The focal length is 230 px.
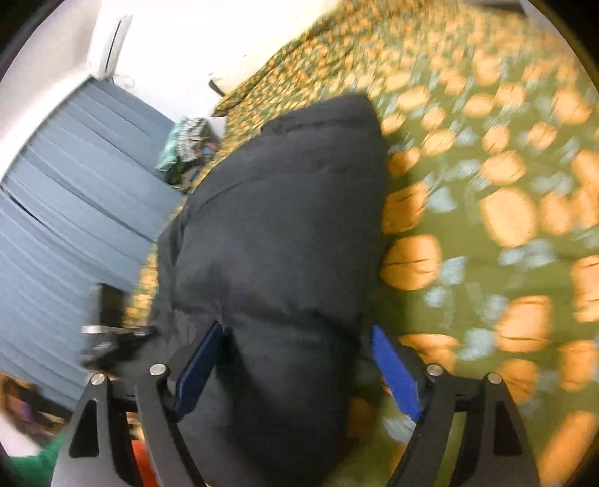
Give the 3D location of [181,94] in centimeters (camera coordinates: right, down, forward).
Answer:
(-105.0, -151.8, 151.4)

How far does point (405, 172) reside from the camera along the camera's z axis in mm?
179

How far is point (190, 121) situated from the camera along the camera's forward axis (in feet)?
5.872

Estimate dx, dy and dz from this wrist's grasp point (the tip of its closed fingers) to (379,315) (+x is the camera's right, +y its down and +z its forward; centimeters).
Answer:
(5.4, 0.0, 1.2)

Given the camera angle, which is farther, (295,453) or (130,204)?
(130,204)

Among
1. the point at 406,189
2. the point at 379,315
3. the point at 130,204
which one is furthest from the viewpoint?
the point at 130,204

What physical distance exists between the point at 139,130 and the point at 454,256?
251.6 centimetres

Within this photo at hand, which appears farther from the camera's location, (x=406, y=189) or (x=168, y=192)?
(x=168, y=192)

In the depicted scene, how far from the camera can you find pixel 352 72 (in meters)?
0.532

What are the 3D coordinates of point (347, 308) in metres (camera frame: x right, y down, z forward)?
(0.024, 0.023, 0.104)

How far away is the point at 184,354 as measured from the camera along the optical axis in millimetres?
80

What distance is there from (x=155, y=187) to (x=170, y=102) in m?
0.894

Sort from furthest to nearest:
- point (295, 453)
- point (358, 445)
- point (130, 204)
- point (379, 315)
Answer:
point (130, 204) → point (379, 315) → point (358, 445) → point (295, 453)

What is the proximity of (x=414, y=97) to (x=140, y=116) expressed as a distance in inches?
97.79

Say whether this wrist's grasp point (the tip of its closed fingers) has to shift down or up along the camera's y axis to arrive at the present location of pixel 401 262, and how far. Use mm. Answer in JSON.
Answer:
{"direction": "up", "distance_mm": 34}

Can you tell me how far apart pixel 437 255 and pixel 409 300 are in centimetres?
3.5

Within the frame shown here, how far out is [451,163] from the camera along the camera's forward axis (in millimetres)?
149

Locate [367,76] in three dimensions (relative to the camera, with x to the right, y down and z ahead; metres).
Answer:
(0.179, -0.457, 0.418)

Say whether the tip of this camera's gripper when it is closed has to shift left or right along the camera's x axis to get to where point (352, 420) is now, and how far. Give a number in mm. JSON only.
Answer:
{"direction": "right", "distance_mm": 34}

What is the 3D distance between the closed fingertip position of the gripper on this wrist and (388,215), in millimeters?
111

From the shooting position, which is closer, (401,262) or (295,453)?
(295,453)

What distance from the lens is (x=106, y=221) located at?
1394 mm

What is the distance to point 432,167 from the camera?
0.160m

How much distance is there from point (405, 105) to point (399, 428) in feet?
1.178

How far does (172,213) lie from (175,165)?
445mm

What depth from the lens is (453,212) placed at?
127 millimetres

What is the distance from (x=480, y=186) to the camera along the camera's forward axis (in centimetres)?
11.9
